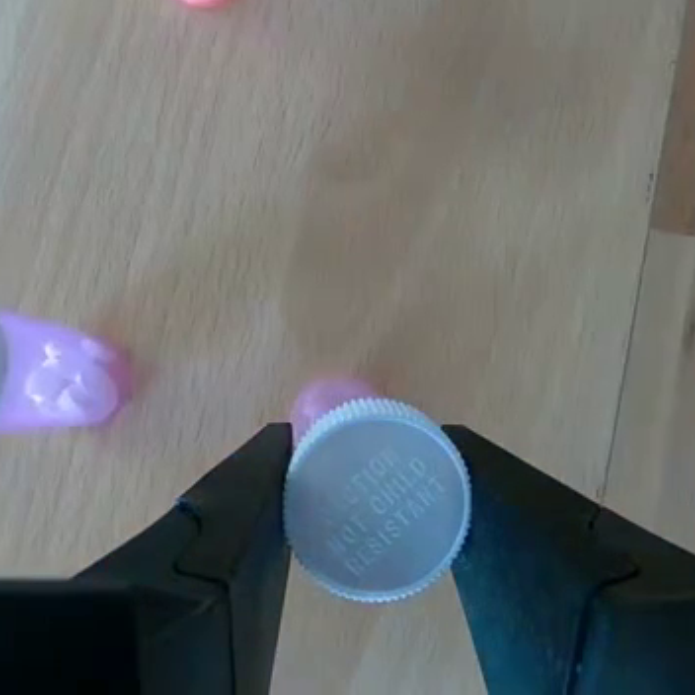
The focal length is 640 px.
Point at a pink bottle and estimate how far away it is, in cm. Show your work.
Location: (372, 492)
Edge pixels: (368, 599), (386, 398)
Apparent size = sqrt((386 - 368)^2 + (599 - 398)^2) = 202 px
Physical size ≈ 2.8 cm
Distance = focal length * physical size / apparent size = 640 * 2.8 / 202 = 8.9 cm
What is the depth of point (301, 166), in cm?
15.5
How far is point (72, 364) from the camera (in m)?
0.135
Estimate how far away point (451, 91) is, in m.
0.152
